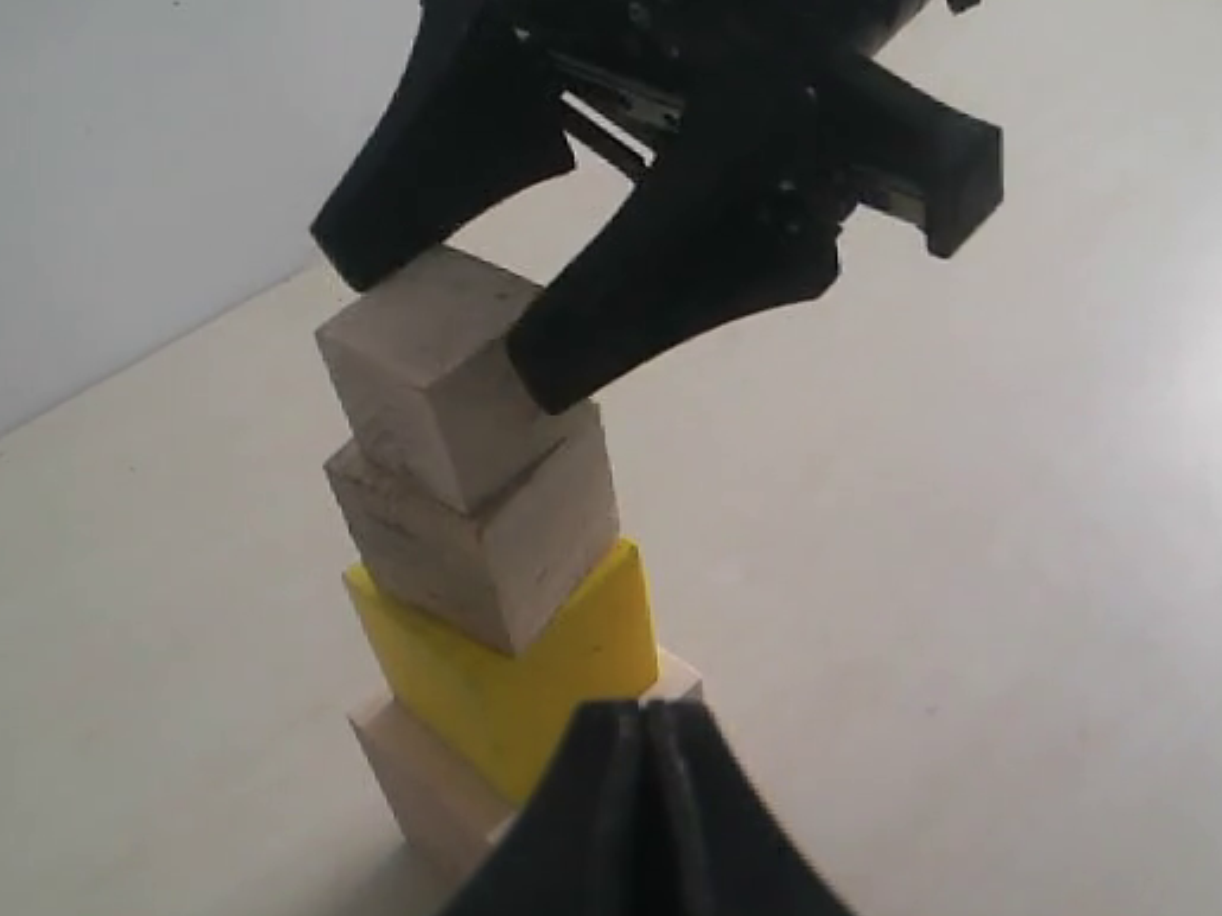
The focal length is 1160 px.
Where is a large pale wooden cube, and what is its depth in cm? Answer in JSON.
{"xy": [442, 411], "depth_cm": 25.0}
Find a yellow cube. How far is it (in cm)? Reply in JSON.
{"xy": [499, 708], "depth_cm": 30.6}
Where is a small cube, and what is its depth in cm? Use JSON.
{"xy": [494, 570], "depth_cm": 27.6}
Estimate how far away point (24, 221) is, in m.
0.598
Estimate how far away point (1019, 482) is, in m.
0.519
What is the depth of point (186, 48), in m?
0.617
